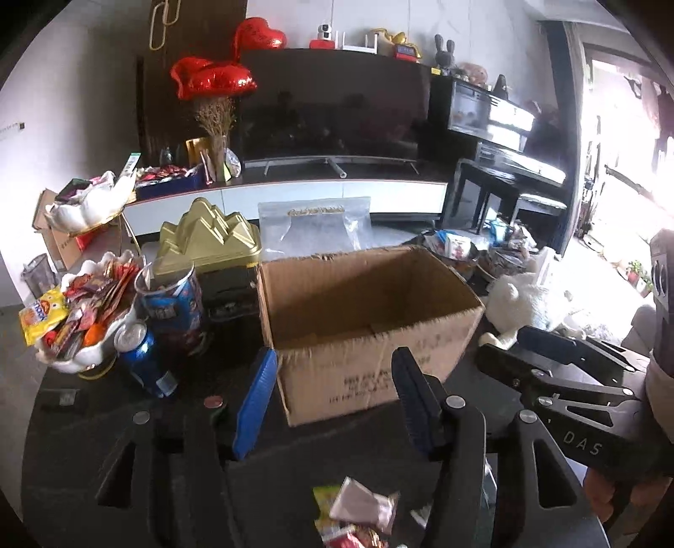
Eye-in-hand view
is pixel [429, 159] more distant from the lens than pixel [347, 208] yep
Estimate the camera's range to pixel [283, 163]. 1438 millimetres
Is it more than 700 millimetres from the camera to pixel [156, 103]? yep
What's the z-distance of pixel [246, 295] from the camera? 370 millimetres
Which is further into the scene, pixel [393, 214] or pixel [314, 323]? pixel [393, 214]
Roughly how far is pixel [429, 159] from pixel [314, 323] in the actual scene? 1651 millimetres
